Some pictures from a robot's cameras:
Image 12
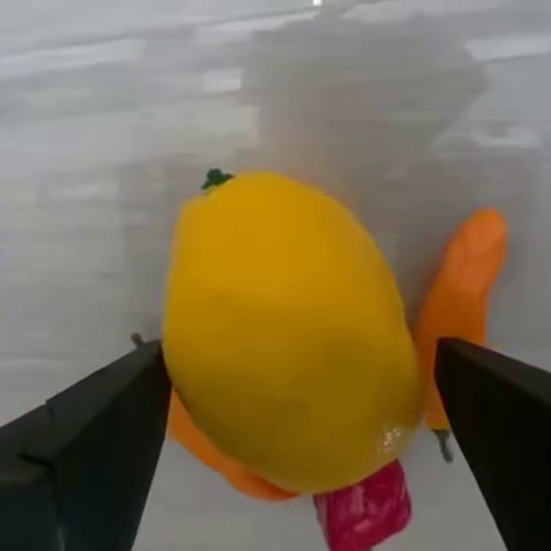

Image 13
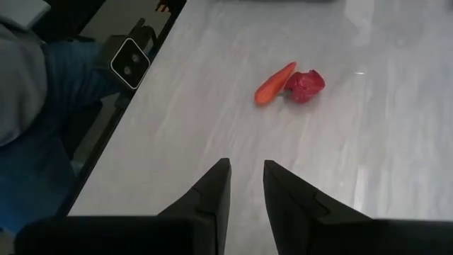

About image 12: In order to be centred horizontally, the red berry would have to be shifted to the left.
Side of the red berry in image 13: right.
